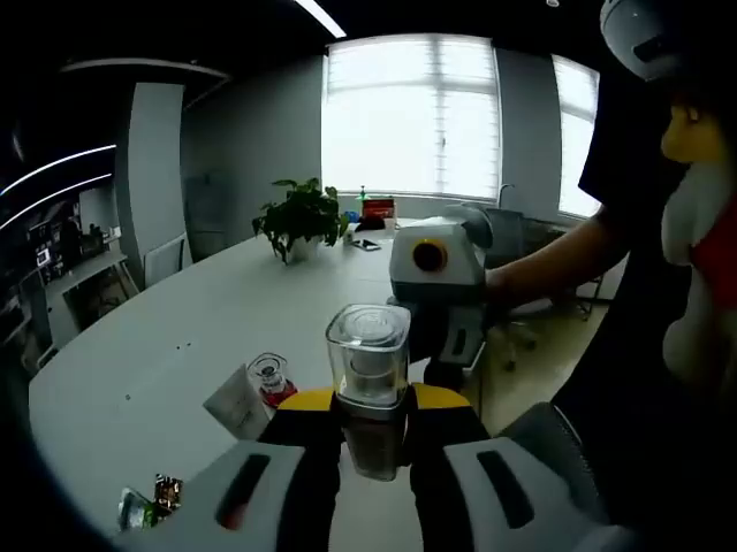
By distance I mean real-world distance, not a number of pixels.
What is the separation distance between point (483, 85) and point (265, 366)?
2.689 m

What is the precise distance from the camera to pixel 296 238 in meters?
0.888

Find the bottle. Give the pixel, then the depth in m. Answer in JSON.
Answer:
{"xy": [369, 368], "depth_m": 0.085}

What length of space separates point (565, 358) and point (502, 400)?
734 mm

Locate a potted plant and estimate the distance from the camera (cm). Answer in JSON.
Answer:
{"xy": [302, 219], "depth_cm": 87.5}

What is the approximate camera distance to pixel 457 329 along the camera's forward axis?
0.172 meters

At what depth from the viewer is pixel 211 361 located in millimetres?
421

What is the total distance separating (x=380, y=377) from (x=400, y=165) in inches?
95.00

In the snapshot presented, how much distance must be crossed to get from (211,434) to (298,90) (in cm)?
293.9

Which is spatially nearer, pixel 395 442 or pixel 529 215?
pixel 395 442

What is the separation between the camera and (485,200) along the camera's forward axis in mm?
2109

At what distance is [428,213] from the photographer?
7.534 feet

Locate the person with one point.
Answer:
(655, 265)

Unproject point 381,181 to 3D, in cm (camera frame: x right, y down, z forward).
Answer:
(8.1, -94.2, 231.4)

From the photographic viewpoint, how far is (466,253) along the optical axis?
168 millimetres

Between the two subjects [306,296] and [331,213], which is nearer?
[306,296]

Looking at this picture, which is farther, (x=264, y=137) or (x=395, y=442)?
(x=264, y=137)

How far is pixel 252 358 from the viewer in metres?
0.447

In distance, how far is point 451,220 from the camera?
0.180 meters

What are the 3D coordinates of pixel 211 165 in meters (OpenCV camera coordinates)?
(-2.200, -1.494, 2.511)
